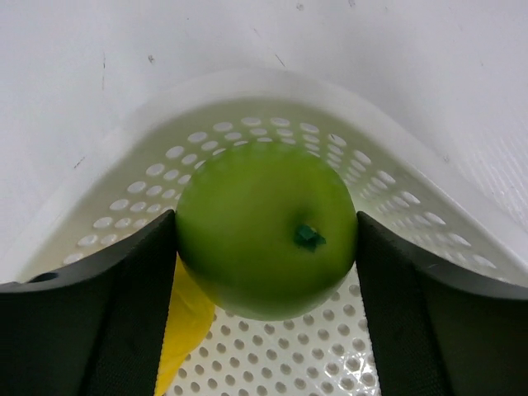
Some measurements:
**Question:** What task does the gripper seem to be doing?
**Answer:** moving produce into or out of a container

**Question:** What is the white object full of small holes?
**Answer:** a basket

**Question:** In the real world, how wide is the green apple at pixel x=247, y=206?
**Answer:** approx. 2.8 inches

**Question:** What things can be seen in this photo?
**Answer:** A round green fruit or vegetable between two black gripper fingers, a white basket with holes, and a yellow object partly hidden in the basket.

